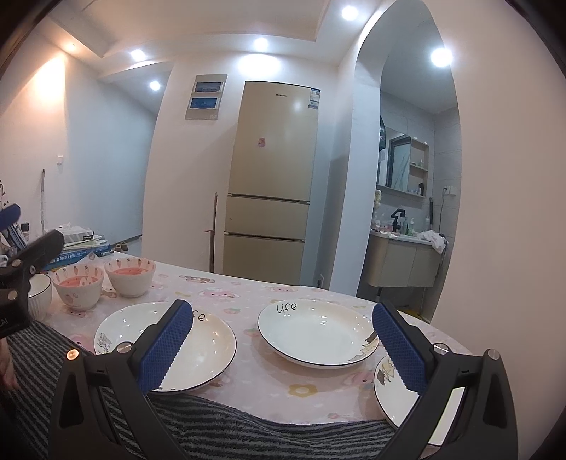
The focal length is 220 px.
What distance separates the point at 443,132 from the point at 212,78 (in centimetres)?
247.6

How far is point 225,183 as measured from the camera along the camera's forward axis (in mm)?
1773

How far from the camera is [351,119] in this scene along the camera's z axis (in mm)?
1379

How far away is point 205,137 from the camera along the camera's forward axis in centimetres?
169.8

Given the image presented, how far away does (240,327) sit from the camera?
0.360 meters

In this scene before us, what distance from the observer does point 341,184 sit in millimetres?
1538

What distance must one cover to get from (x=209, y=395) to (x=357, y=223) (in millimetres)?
1472

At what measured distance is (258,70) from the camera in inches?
63.97

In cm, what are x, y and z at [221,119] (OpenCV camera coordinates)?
(-54.3, -106.3, 168.5)

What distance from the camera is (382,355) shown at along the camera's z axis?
0.301m

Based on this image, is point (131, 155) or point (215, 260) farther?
point (131, 155)

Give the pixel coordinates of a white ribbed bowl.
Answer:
[39, 294]

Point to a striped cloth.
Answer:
[230, 432]

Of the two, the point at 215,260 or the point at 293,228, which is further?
the point at 215,260

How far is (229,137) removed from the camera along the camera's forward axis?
1.718 meters

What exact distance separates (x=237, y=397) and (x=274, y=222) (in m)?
1.205

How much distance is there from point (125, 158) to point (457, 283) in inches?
153.89

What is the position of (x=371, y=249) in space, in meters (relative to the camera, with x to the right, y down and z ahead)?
(0.705, 0.087, 1.618)

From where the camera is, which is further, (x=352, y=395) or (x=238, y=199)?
(x=238, y=199)
